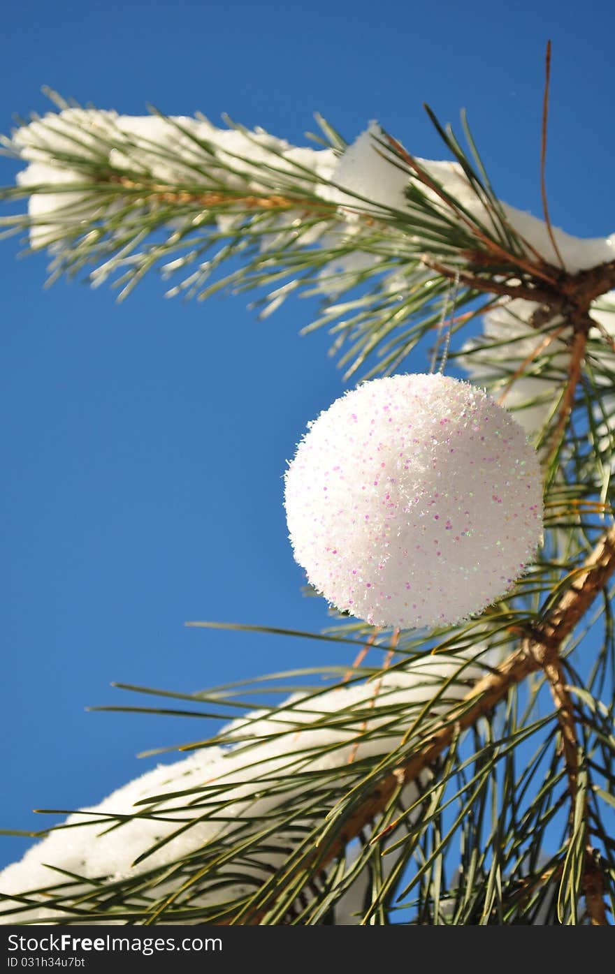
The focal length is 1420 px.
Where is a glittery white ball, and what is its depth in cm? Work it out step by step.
Pixel: (414, 502)
Edges: (294, 552), (534, 451)
Size in pixels = √((534 − 294)² + (552 − 451)²) = 260 px
True size ≈ 7.0 cm
Depth = focal length × true size ÷ size in pixels = 1420 × 7.0 ÷ 260 = 38.2 cm
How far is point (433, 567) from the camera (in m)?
0.377
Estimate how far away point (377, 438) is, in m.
0.379
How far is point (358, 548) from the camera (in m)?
0.378
